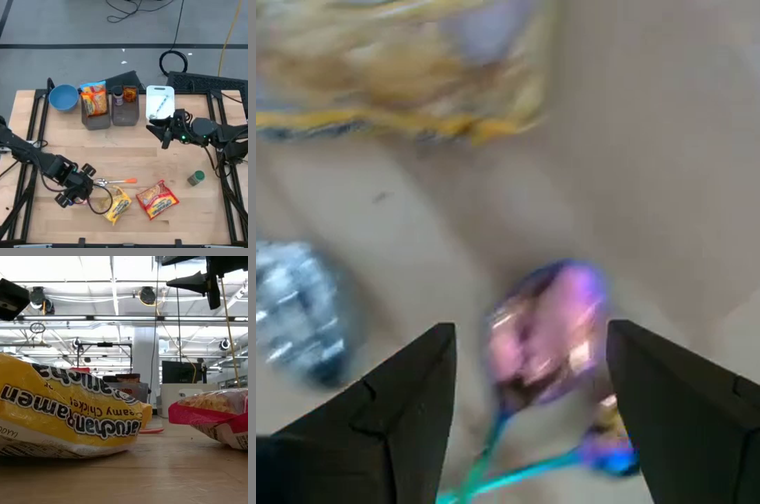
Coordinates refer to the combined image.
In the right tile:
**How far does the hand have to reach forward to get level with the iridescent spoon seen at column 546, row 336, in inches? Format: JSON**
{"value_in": 1.9}

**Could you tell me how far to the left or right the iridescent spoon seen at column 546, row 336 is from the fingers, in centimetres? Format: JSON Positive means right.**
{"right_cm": 1.1}

